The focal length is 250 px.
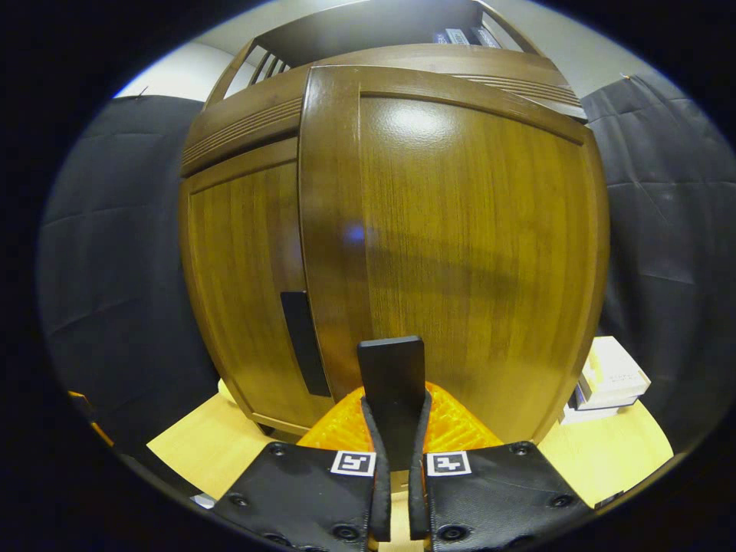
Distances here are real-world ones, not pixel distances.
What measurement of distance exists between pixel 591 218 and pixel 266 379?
1.563 ft

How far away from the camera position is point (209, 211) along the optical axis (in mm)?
269

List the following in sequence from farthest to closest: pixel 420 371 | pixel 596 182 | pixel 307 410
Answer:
pixel 307 410
pixel 596 182
pixel 420 371

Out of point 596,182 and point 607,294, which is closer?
point 596,182

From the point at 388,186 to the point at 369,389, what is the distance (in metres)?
0.137

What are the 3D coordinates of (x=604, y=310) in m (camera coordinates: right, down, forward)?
(0.990, 0.163, 0.663)

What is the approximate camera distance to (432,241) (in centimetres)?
16.5

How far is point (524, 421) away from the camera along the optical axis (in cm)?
22.6

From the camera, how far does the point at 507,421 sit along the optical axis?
0.746ft

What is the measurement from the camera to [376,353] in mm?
107

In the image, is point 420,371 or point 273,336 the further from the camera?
point 273,336

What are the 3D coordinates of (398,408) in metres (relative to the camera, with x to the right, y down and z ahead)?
(0.013, 0.074, 0.105)

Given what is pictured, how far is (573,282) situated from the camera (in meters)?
0.176

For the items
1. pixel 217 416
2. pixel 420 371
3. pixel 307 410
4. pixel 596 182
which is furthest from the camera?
pixel 217 416

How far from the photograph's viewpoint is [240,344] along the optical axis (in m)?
0.315

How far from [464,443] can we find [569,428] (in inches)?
20.46

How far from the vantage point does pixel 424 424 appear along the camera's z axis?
0.085 meters

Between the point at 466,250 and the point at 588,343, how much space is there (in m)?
0.203

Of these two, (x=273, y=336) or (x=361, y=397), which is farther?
(x=273, y=336)

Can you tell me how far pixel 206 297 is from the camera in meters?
0.307

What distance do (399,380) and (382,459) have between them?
0.048 meters

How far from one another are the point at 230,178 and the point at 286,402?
375 millimetres

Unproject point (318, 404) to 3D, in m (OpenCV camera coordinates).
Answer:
(-0.078, 0.209, 0.307)
